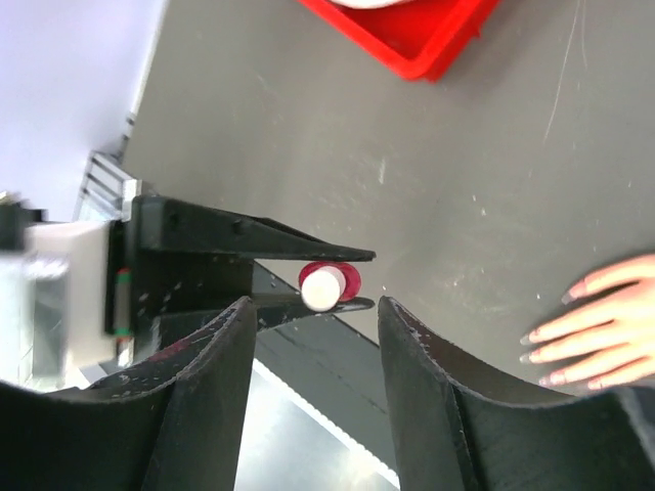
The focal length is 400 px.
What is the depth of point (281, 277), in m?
0.52
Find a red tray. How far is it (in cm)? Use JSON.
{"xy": [417, 36], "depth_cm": 41.7}
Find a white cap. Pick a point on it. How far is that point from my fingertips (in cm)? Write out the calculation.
Where the fingertips would meet: pixel (317, 303), depth: about 14.9 cm
White cap: pixel (321, 291), depth: about 15.6 cm
Forward = object depth - fingertip depth = 15.6 - 14.9 = 0.7 cm
Right of the fingertips: about 0.2 cm
Down from the fingertips: about -0.4 cm
Straight-line distance = sqrt(forward^2 + right^2 + down^2) = sqrt(0.7^2 + 0.2^2 + (-0.4)^2) = 0.8 cm
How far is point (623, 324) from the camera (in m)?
0.32
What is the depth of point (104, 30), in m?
0.62
